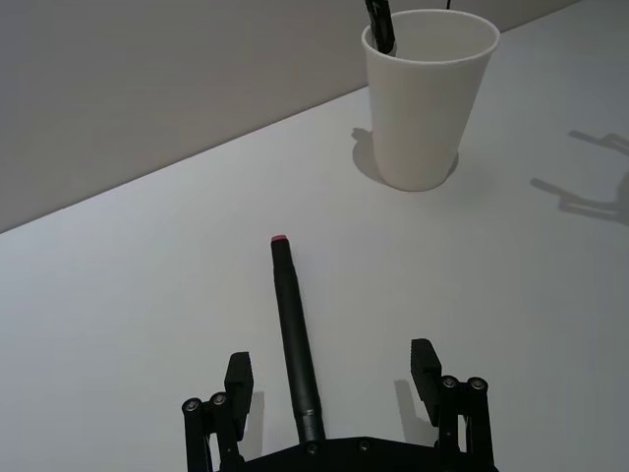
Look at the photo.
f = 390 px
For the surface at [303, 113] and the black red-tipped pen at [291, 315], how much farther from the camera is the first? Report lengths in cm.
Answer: 16.9 centimeters
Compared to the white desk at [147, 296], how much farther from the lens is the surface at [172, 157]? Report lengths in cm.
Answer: 9.4 centimeters
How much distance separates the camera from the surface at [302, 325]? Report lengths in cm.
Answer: 23.3 centimeters
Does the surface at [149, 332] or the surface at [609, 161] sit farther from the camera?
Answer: The surface at [609, 161]
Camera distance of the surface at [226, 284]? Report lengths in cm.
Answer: 26.8 centimeters
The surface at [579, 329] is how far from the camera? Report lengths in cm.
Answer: 23.5 centimeters
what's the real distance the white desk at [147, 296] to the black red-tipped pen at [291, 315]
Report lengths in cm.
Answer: 10.3 centimeters
